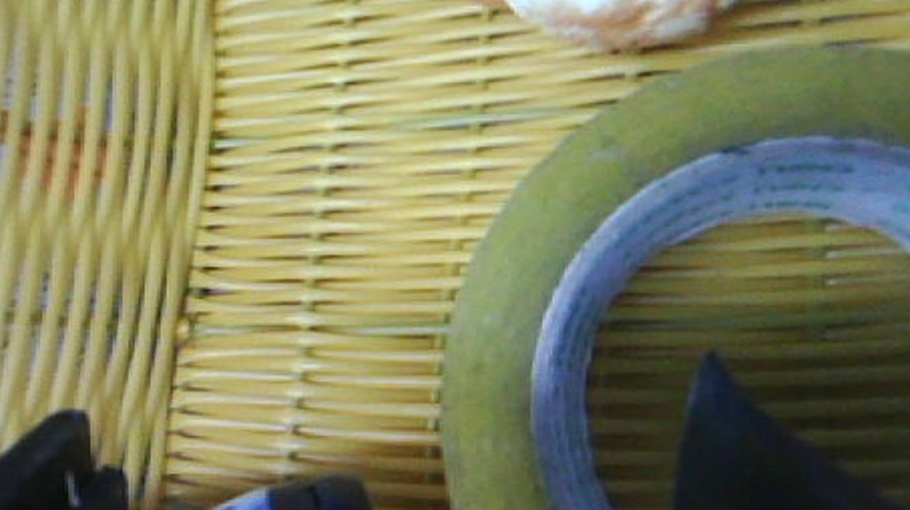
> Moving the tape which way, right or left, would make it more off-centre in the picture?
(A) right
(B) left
(A)
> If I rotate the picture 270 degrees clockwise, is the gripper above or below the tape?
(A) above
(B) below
(B)
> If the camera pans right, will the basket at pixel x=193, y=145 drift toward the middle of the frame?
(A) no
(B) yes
(A)
